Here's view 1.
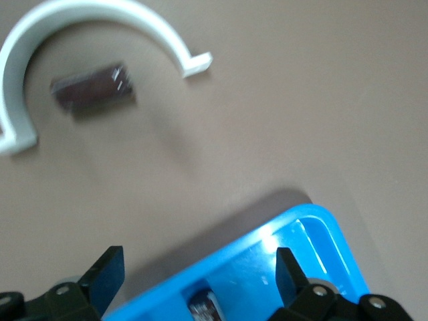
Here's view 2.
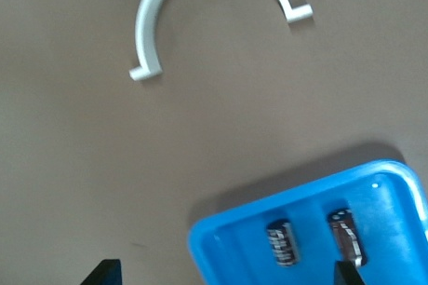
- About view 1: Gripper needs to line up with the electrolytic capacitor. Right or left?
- left
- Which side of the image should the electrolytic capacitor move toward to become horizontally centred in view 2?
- left
